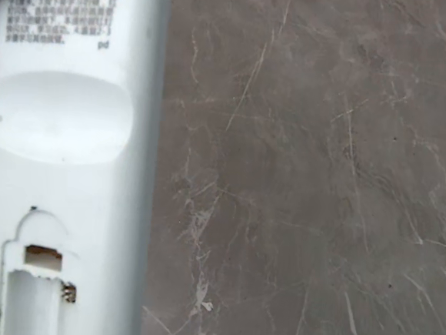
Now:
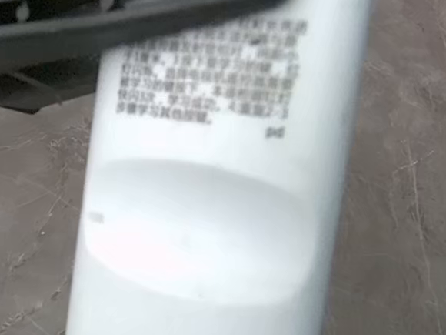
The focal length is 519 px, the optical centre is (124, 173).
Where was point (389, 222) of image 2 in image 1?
[326, 163]
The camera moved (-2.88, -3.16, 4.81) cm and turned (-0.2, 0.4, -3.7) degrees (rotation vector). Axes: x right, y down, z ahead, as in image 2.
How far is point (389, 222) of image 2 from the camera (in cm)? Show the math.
Match in image 1: (326, 163)
Lens distortion: small
Without the rotation = (326, 163) rotated by (0.2, -0.4, 3.7) degrees = (322, 174)
Disparity in x = 322 - 389 = -67 px
Pixels from centre = 322 - 124 = 198 px
Depth = (focal length * move right - pixels from centre * move ahead) / disparity = (519 * (-2.88) - 198 * 4.81) / (-67) = (-1494.72 - 952.38) / (-67) = -2447.1 / (-67) = 36.5 cm
